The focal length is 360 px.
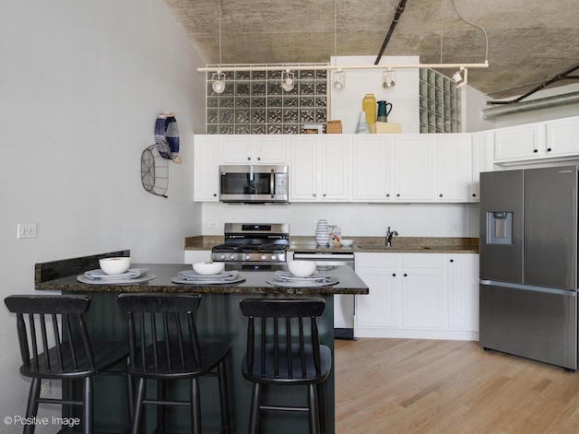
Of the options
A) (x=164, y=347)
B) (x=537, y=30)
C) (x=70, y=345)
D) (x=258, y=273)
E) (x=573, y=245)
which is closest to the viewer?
(x=70, y=345)

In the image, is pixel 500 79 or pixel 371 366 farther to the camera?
pixel 500 79

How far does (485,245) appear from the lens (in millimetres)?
3402

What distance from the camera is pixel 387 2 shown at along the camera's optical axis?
316 centimetres

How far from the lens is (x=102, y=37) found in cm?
236

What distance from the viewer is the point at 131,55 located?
273 centimetres

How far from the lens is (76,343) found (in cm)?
187

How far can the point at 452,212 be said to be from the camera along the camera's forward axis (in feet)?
13.9

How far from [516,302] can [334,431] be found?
7.34ft

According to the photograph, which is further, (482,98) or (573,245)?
(482,98)

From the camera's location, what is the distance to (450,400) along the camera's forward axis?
96.1 inches

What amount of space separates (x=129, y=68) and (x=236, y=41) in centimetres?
156

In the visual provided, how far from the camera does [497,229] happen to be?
335cm

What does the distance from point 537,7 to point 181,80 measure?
337 cm

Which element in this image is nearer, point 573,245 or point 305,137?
point 573,245

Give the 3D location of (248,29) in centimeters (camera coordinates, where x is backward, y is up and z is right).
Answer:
(-366, 190, -42)

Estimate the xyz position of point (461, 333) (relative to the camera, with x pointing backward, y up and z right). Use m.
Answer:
(-3.63, -1.17, 1.73)

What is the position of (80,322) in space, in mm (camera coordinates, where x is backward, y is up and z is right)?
(-1487, -435, -864)

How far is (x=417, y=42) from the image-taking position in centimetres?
388

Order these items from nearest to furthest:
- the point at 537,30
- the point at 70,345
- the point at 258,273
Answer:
the point at 70,345, the point at 258,273, the point at 537,30

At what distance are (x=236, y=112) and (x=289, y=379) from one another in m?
3.54

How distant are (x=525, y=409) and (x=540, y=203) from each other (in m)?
1.66

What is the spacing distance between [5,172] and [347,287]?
1658mm
